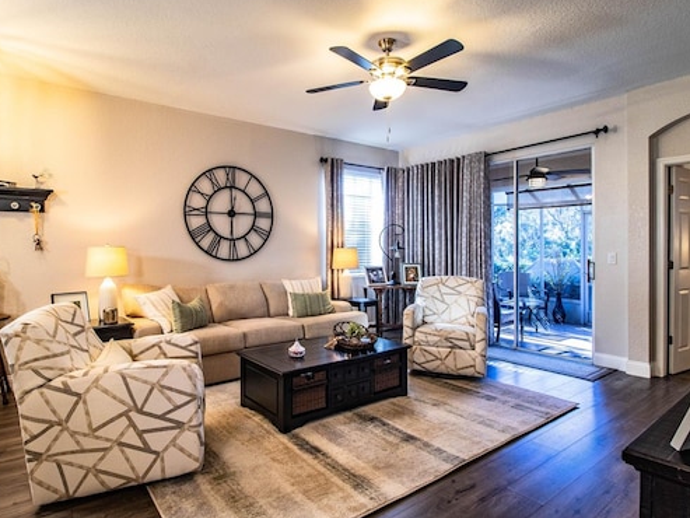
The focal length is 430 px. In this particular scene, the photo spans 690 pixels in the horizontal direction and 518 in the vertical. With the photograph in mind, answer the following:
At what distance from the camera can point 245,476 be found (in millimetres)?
2405

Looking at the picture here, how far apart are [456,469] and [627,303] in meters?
3.18

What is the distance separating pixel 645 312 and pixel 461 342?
1946 mm

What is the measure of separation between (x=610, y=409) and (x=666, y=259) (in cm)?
189

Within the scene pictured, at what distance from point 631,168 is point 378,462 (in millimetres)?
3959

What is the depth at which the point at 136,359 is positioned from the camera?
2.74m

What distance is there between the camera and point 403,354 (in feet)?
12.2

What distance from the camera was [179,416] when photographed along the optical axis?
231 centimetres

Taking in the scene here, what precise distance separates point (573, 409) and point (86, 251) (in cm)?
457

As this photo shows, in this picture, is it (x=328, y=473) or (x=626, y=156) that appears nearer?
(x=328, y=473)

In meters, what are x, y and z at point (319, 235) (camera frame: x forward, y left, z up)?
(5.94, 0.36, 0.32)

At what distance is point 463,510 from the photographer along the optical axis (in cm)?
218

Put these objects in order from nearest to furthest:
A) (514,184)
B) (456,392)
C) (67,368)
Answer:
(67,368) < (456,392) < (514,184)

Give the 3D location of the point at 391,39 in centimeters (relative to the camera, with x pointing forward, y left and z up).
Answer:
(319, -33, 161)

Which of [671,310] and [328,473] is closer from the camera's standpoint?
[328,473]

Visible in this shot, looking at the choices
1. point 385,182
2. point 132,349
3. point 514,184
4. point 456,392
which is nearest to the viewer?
point 132,349

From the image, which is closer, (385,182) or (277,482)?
(277,482)

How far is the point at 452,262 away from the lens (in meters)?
6.03

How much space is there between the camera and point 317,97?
174 inches

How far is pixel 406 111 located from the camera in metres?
4.97

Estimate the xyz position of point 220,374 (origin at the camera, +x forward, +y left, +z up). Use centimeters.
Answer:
(404, 119, -110)

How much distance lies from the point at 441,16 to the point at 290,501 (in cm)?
310

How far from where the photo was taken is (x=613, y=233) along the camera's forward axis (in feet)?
15.6
